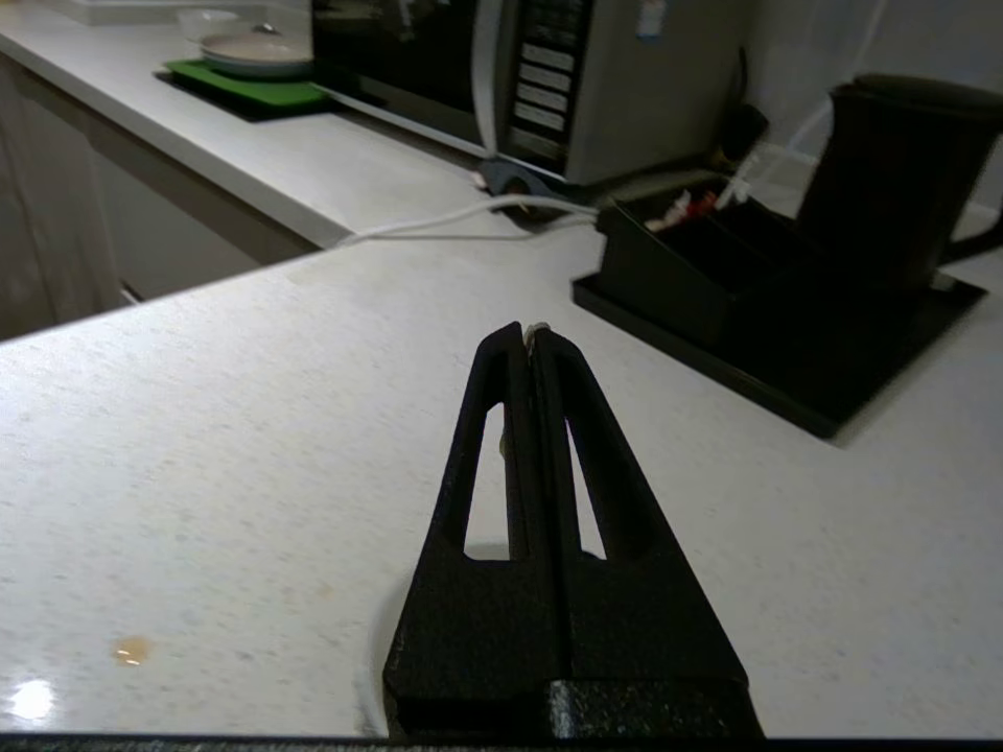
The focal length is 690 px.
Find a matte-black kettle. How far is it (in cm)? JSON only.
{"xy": [920, 126], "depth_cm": 54.5}
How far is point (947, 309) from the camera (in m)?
0.633
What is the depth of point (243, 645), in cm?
30.2
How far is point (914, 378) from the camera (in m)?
0.550
